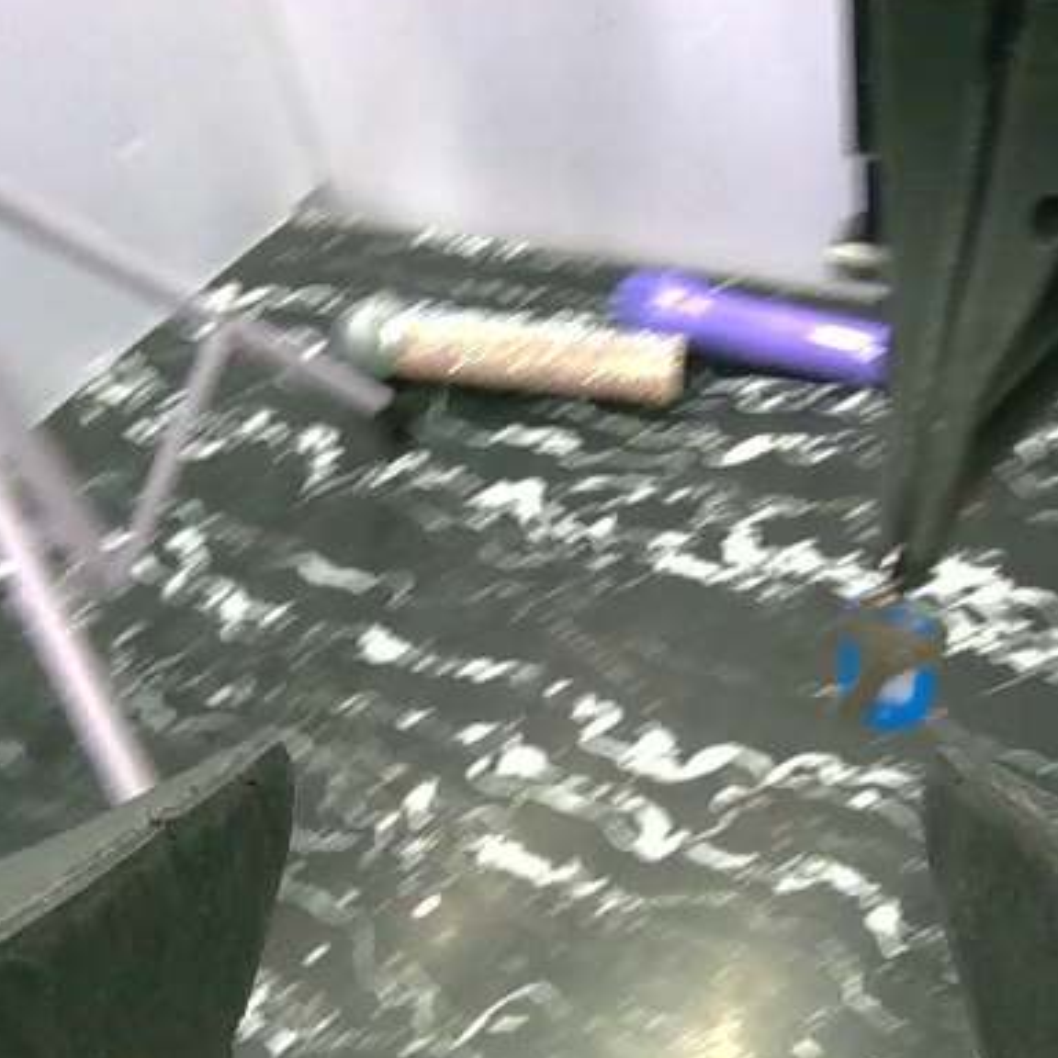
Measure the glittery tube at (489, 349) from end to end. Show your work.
True span ≈ 22.4 cm
Endpoints: (340, 327), (684, 378)
Span in pixels = √((684 - 340)² + (378 - 327)²) = 348 px
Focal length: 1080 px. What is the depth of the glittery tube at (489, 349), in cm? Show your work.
Depth = focal length · true span / span in pixels = 1080 · 22.4 / 348 = 69.5 cm
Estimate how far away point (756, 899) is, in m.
0.443
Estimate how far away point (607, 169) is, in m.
0.780
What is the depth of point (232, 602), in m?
0.591
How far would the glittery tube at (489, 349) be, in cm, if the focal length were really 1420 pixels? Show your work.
Depth = focal length · true span / span in pixels = 1420 · 22.4 / 348 = 91.4 cm
